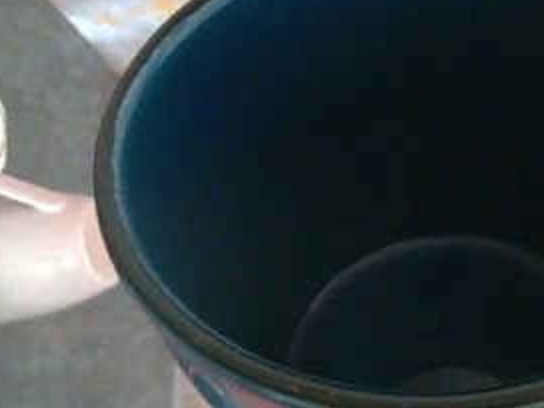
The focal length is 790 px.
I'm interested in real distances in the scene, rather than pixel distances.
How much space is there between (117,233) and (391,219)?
3.16 inches

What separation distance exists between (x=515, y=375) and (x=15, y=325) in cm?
47.9

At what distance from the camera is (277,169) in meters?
0.151

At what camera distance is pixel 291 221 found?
0.159m

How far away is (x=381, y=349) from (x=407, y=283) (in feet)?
0.052

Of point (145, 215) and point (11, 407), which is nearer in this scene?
point (145, 215)

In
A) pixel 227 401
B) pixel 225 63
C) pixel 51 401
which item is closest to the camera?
pixel 227 401

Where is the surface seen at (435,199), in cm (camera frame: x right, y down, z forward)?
(3.5, -0.1, 16.9)

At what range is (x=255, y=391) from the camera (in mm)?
88

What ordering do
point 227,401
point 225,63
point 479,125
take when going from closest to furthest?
point 227,401, point 225,63, point 479,125

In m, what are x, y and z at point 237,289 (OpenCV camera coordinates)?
(-0.006, 0.016, 0.147)

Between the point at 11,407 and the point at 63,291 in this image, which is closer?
the point at 63,291

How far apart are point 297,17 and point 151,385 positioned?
0.634m

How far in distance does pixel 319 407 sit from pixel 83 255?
0.413 metres

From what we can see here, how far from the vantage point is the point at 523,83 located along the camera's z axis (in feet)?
0.472

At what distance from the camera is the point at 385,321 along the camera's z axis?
0.560ft

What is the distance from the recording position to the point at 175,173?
129mm

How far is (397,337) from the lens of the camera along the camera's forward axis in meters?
0.169

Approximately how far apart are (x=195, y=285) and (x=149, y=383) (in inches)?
24.59

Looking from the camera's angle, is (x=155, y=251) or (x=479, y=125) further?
(x=479, y=125)

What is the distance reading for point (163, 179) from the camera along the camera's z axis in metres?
0.125

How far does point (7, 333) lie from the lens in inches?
22.30

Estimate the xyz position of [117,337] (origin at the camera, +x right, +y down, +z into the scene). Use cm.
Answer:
(-13.0, 11.4, 69.4)
